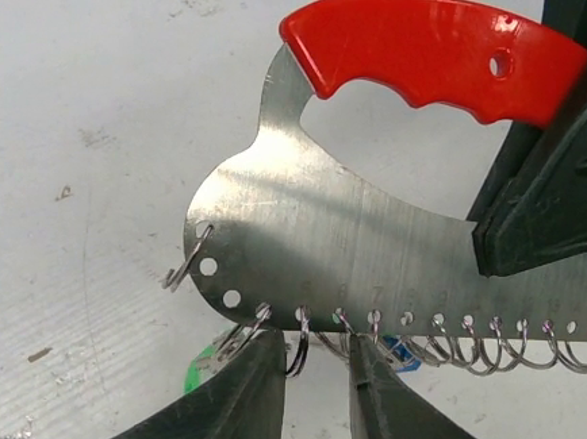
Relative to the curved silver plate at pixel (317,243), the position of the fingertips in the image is lower.
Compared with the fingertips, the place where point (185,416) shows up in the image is lower.
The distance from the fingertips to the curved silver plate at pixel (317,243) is 2.6 centimeters.
